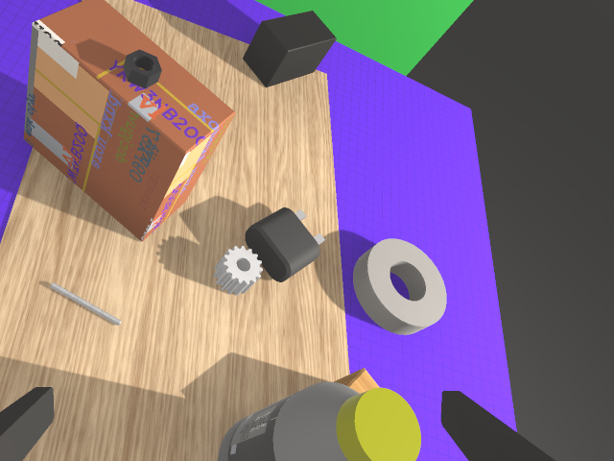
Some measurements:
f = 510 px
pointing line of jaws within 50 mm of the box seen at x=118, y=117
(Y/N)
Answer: N
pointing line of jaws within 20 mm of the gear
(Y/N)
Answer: Y
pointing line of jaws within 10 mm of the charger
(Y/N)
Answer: N
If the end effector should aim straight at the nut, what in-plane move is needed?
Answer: Left by 54 mm, up by 118 mm
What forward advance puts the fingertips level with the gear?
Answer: Approx. 183 mm
